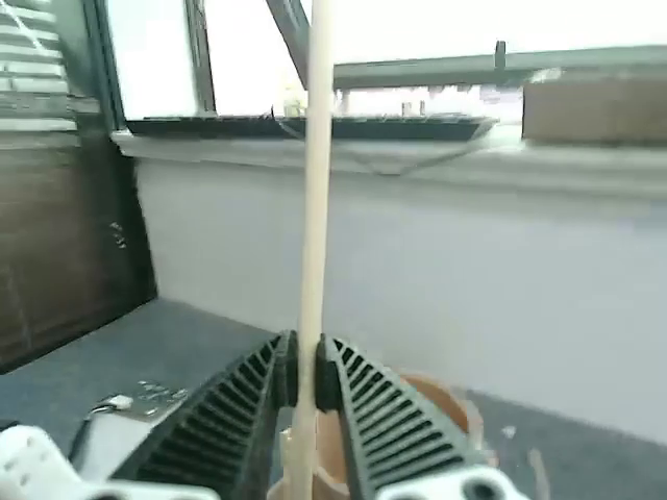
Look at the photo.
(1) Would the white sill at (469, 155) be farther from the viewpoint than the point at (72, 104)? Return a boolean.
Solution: false
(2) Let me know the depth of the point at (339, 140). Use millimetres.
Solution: 463mm from the camera.
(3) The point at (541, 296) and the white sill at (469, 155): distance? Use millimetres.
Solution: Looks like 146mm.
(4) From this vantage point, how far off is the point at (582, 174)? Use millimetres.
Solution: It's roughly 369mm from the lens.
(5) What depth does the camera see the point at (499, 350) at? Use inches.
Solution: 18.5in from the camera.
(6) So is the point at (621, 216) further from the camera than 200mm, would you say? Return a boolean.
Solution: true
